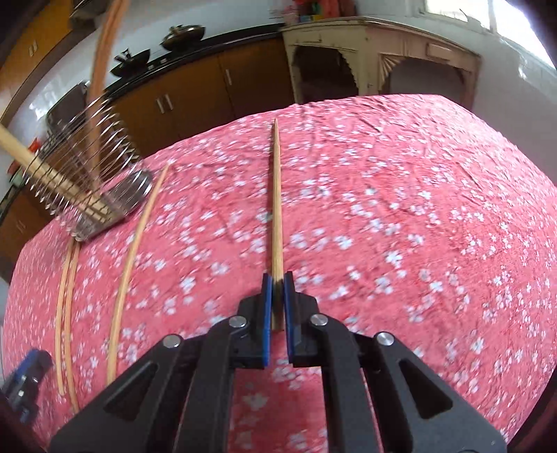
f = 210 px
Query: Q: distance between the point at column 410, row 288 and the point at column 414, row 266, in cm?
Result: 1.6
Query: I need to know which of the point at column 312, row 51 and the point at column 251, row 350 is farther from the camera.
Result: point at column 312, row 51
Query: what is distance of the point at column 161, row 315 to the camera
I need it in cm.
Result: 12.5
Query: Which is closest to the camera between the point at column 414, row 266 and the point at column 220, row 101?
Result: point at column 414, row 266
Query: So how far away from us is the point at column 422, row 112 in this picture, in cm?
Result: 26.8
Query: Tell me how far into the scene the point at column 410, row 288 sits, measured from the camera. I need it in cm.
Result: 11.1
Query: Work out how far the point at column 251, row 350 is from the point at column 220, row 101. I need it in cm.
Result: 134.2
